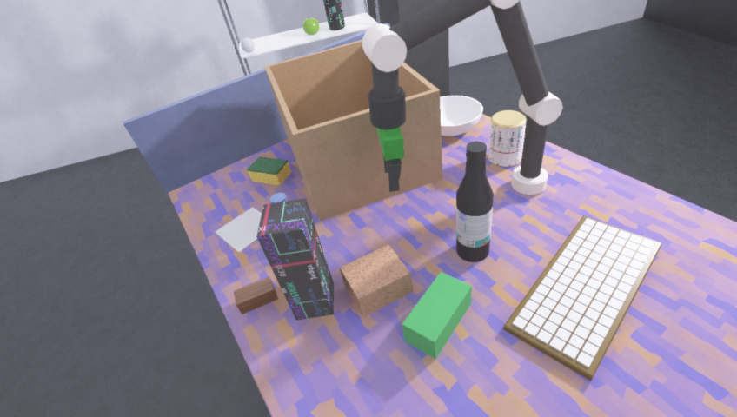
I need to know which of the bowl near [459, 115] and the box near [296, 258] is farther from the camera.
It's the bowl.
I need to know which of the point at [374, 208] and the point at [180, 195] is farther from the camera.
It's the point at [180, 195].
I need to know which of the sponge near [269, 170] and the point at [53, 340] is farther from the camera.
It's the point at [53, 340].
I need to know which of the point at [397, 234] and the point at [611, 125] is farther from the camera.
It's the point at [611, 125].
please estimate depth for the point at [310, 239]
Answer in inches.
That's 23.2 inches.
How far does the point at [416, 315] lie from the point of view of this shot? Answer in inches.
Its depth is about 23.7 inches.
